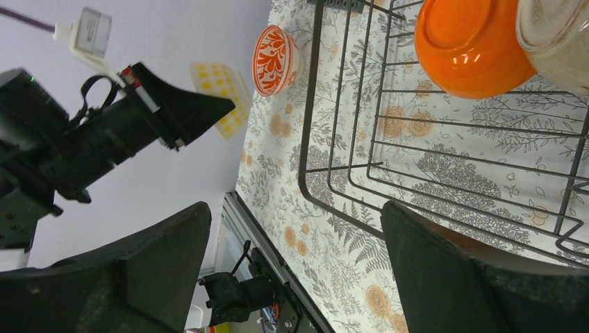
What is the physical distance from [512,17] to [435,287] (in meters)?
0.209

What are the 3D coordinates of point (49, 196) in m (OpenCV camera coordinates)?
(-0.247, 0.027, 0.296)

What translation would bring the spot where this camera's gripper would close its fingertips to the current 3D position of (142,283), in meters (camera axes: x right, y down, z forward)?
(-0.043, 0.014, -0.065)

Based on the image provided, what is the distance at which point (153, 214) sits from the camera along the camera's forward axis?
0.755 metres

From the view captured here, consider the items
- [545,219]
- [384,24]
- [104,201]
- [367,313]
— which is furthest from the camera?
[104,201]

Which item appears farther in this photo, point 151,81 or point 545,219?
point 151,81

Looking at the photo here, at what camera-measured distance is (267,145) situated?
63.1 cm

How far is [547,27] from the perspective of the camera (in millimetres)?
156

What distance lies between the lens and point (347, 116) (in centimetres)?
43.5

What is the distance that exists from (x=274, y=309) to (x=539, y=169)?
53.6cm

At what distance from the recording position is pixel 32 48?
0.488 meters

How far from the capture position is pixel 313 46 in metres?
0.310

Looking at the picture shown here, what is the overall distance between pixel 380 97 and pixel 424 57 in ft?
0.320

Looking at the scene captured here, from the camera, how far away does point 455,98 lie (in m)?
0.306

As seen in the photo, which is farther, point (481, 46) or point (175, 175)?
point (175, 175)

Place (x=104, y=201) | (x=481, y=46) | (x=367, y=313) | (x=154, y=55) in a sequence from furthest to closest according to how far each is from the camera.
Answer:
(x=104, y=201), (x=154, y=55), (x=367, y=313), (x=481, y=46)

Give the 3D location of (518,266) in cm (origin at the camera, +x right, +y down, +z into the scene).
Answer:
(5.0, 2.2, 6.7)

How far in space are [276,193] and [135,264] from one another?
0.529 meters

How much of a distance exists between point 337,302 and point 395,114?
0.986ft

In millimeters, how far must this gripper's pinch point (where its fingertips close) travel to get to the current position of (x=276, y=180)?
460

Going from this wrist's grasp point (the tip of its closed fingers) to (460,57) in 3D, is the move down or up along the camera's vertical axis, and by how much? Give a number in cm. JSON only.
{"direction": "up", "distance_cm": 10.5}

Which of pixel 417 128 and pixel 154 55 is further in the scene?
pixel 154 55

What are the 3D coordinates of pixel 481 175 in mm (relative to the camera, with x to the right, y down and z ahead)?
(178, 5, 288)

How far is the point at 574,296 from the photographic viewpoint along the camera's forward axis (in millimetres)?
48

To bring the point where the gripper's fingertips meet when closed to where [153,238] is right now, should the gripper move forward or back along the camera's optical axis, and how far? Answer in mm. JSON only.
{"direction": "back", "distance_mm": 55}

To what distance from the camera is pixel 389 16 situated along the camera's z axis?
360mm

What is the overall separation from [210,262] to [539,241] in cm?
84.1
